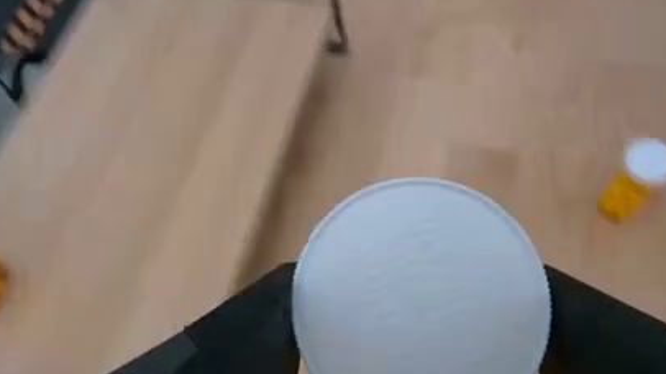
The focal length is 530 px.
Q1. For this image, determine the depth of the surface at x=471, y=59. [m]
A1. 0.399 meters

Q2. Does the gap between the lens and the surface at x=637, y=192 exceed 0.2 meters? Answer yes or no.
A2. yes

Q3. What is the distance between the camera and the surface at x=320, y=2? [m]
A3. 0.385 meters

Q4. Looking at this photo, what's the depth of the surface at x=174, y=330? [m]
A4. 0.294 meters

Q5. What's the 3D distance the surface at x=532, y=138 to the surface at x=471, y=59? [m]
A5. 0.080 meters

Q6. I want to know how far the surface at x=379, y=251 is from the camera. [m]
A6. 0.089 meters

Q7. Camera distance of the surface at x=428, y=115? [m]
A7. 0.383 meters

